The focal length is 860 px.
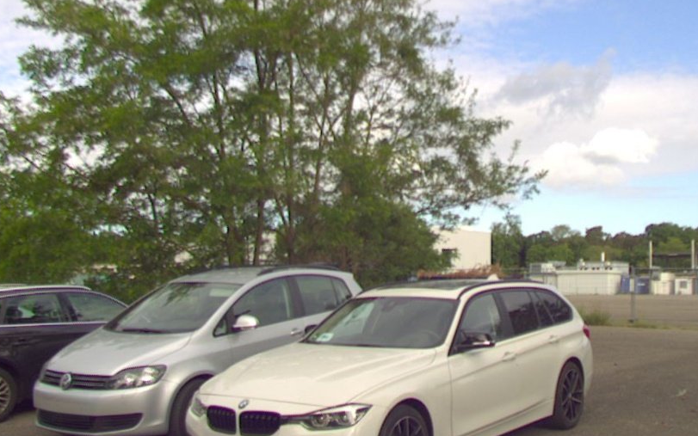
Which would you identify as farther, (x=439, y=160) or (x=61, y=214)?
(x=439, y=160)

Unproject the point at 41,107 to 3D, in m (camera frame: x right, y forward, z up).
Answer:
(-6.29, 18.10, 2.21)

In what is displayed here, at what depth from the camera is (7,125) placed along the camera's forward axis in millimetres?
15743

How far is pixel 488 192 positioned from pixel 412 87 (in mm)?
3429

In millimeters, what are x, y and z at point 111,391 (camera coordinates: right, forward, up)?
(-2002, 7317, -1434)

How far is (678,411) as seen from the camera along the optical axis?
8.53 m

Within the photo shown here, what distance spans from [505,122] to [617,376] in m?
10.5

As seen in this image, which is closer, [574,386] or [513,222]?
[574,386]

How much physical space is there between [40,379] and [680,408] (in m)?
6.33

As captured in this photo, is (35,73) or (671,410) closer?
(671,410)

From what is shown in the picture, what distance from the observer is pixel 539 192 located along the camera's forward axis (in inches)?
733

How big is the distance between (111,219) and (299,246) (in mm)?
4422

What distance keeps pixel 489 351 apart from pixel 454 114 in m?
13.5

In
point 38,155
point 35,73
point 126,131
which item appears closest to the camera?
point 126,131

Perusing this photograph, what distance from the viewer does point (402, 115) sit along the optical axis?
64.6 ft

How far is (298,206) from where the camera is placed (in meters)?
18.6

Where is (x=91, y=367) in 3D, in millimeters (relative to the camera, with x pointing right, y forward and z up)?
(-2214, 7477, -1262)

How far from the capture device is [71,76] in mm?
15958

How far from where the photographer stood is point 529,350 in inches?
288

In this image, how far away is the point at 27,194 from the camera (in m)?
14.0

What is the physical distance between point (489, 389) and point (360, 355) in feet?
4.06

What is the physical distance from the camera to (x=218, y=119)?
15499 mm

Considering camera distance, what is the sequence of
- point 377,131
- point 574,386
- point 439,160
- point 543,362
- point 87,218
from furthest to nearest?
point 377,131, point 439,160, point 87,218, point 574,386, point 543,362
